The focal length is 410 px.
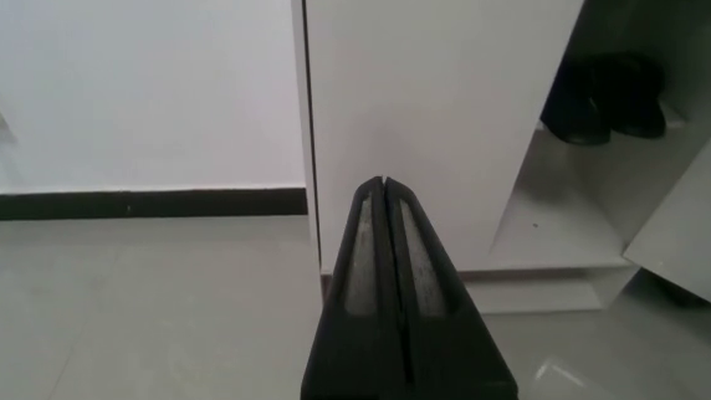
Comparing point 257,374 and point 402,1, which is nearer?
point 402,1

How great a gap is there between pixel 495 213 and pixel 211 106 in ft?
1.82

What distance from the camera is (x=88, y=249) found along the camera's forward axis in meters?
0.89

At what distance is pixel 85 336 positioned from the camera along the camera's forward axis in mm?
756

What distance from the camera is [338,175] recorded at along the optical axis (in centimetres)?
52.3

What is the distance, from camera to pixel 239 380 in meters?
0.71

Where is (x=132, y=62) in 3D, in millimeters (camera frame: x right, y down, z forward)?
(-398, -245, 724)

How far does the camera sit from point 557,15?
40.8cm

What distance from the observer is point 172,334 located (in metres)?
0.76

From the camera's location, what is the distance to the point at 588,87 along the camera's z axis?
633mm

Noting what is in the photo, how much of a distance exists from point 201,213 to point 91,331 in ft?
1.06

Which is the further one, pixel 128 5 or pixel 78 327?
pixel 78 327

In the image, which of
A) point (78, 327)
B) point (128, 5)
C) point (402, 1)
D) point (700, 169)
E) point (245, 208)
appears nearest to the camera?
point (402, 1)

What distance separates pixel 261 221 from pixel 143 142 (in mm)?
300

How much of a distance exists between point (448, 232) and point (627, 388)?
455mm

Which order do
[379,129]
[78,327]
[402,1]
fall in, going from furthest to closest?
[78,327] → [379,129] → [402,1]

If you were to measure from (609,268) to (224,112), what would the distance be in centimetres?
79.6

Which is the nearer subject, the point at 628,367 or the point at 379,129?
the point at 379,129

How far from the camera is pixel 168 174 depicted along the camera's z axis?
89.0 cm

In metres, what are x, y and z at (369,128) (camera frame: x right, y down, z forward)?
(0.016, -0.083, 0.479)

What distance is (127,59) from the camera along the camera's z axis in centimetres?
71.9

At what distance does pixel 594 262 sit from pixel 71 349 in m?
0.95

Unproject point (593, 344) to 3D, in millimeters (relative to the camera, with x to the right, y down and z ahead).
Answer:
(452, 276, 771)
